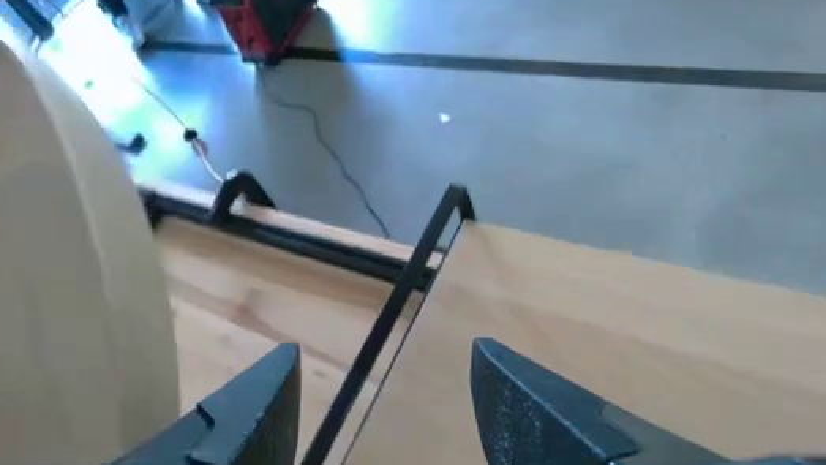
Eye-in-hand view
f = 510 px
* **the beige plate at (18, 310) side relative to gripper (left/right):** Left
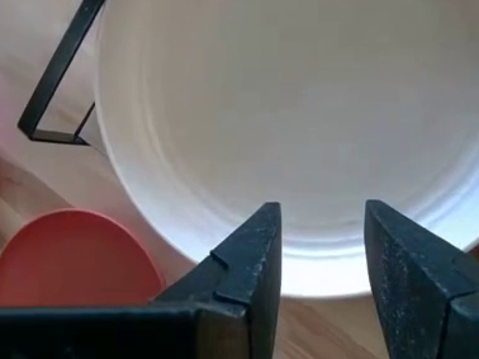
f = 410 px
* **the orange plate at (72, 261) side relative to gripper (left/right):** Left
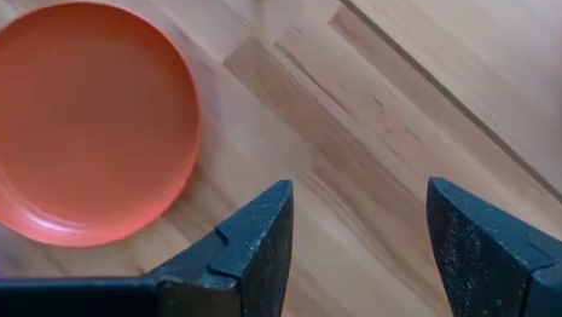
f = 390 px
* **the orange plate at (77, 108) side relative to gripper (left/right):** Left
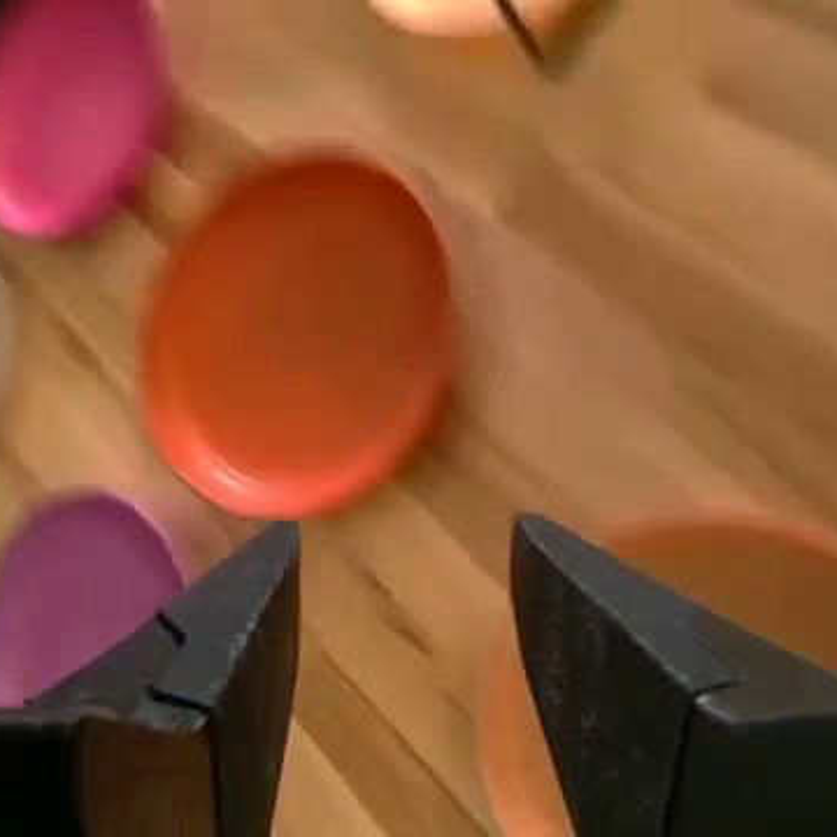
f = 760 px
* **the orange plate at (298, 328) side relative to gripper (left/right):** Left
